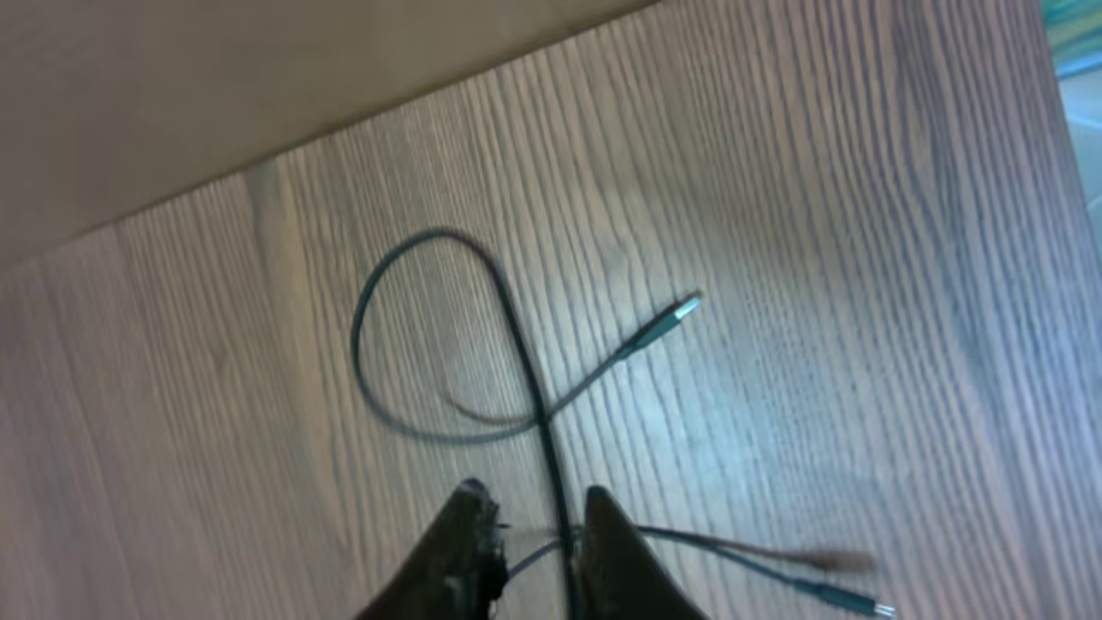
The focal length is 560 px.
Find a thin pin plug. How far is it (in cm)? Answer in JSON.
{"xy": [667, 319], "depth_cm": 29.4}
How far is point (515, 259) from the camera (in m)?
0.315
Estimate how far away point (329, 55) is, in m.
0.257
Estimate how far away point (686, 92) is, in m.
0.281
